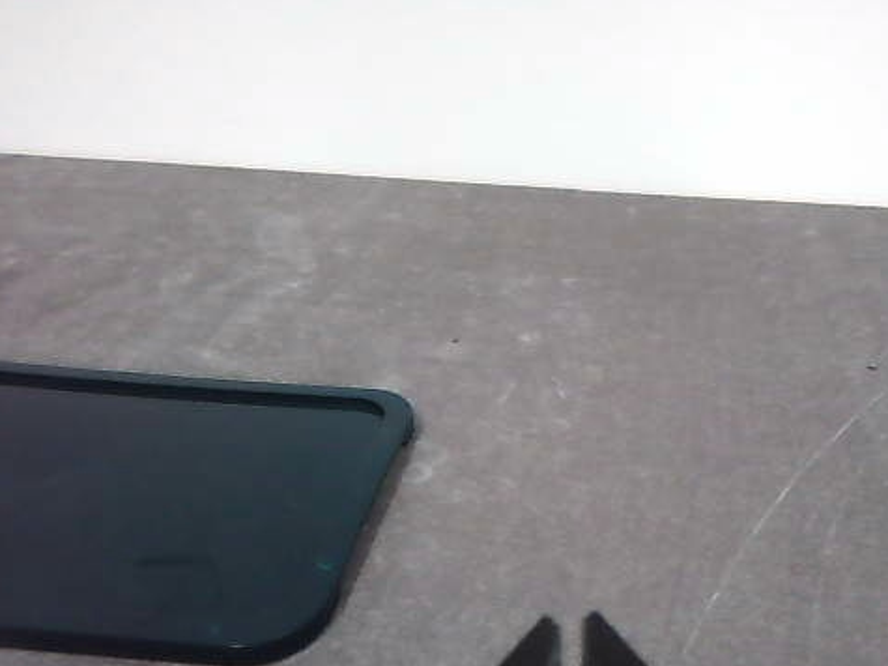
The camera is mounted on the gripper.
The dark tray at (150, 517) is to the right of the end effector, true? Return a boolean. false
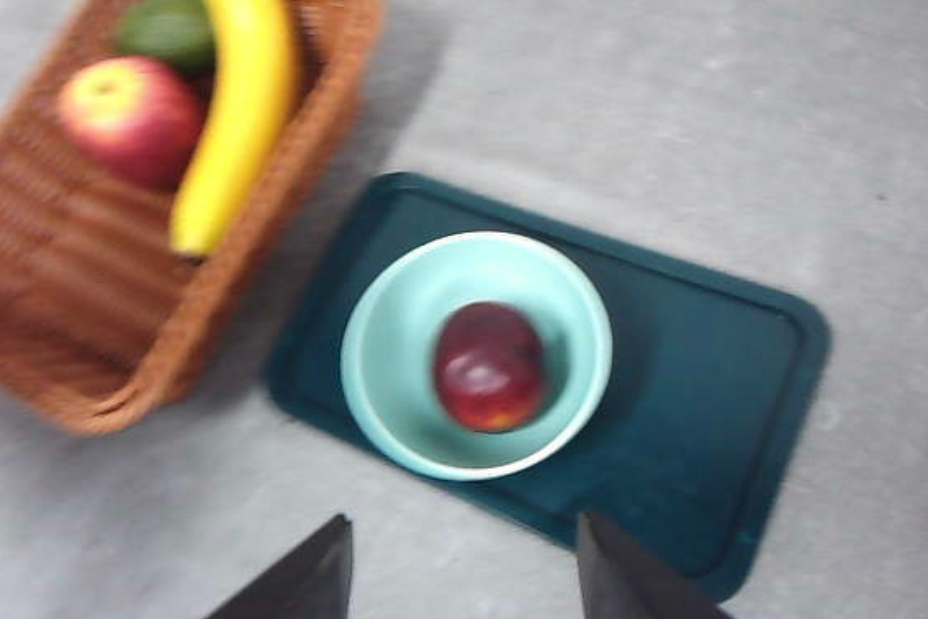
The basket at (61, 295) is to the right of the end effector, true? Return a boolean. false
